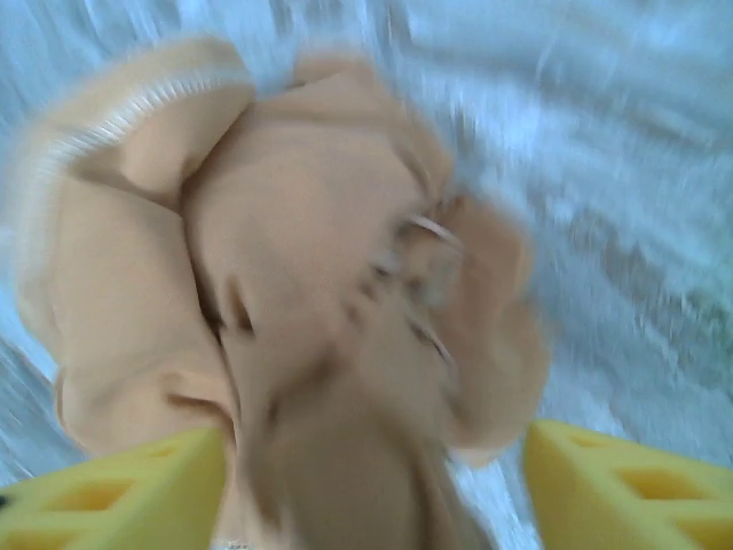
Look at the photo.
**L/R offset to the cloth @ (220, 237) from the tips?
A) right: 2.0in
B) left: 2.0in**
B

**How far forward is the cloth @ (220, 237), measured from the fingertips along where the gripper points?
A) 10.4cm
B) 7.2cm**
B

